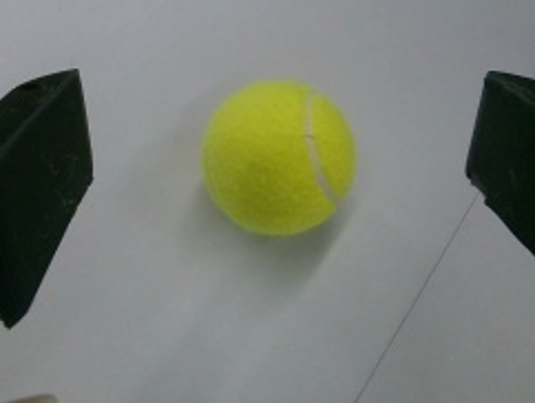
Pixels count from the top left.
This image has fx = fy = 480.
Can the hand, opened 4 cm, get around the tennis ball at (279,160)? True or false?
false

